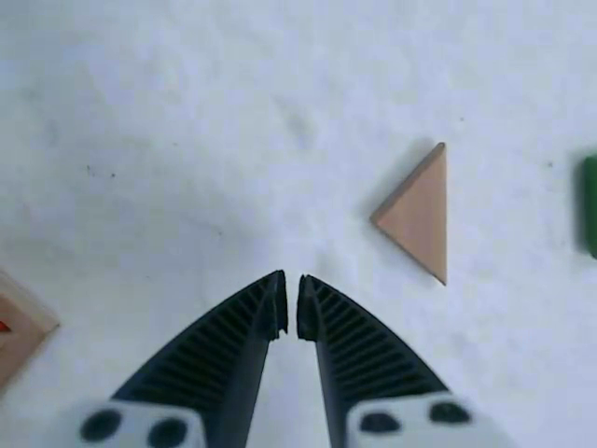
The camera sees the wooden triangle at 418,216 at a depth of 0.14 metres.
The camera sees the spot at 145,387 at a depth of 0.08 metres.
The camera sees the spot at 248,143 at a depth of 0.14 metres.
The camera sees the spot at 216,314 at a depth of 0.11 metres.
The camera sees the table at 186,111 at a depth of 0.14 metres.
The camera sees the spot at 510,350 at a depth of 0.16 metres.
